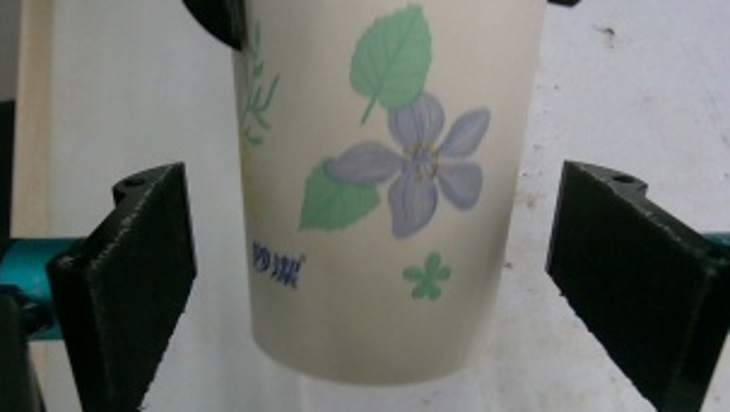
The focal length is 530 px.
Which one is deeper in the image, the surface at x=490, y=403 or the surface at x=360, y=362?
the surface at x=490, y=403
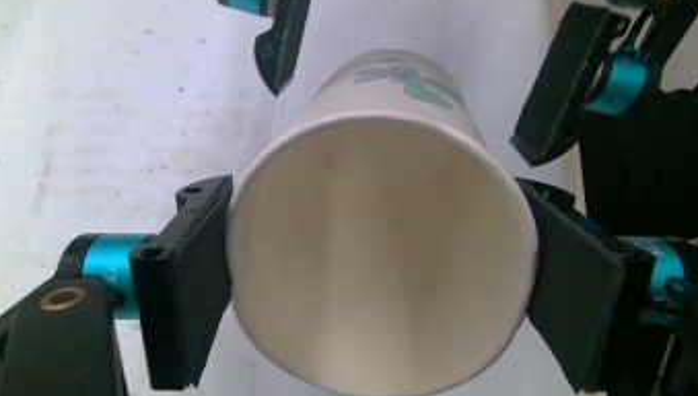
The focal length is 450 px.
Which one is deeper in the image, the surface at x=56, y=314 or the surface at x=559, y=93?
the surface at x=559, y=93
